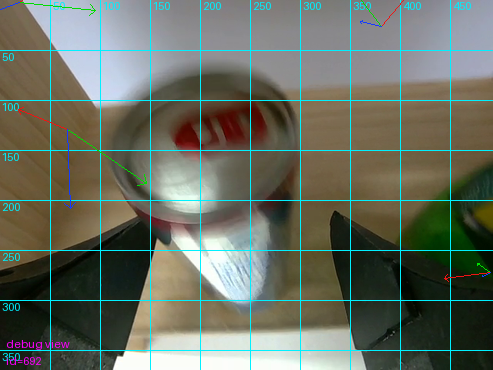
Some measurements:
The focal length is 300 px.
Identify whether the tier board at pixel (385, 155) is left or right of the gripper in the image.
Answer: Right.
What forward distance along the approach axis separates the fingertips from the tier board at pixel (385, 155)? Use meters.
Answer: 0.085 m.
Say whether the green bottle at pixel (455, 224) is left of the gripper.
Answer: Nope.
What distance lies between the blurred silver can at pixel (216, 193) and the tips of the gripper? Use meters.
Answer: 0.081 m.
